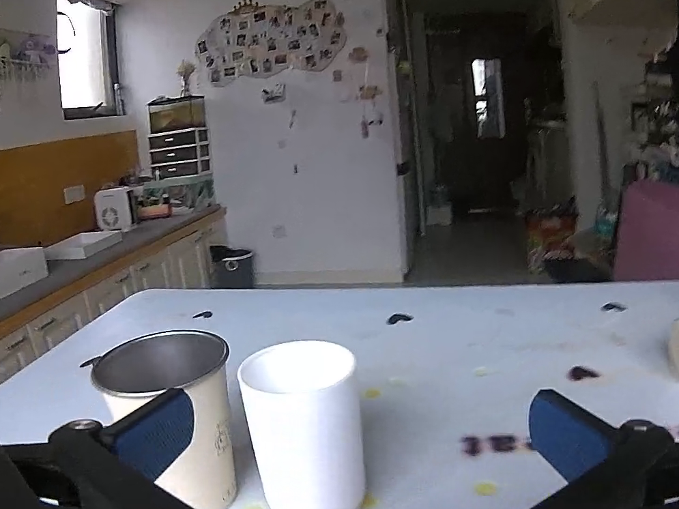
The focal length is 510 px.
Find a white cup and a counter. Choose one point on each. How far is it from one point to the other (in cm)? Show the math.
White cup: pixel (301, 434), depth ≈ 24.2 cm
Counter: pixel (42, 275), depth ≈ 161.9 cm
Gap in the image plane ≈ 114.7 cm
Depth gap = 161.9 - 24.2 = 137.7 cm
Total distance = √(gap in the image plane² + depth gap²) = √(114.7² + 137.7²) = 179.2 cm
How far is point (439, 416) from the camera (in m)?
0.37
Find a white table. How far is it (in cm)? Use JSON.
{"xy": [465, 342], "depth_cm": 49.3}
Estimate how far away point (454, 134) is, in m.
4.30
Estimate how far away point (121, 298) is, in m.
1.96
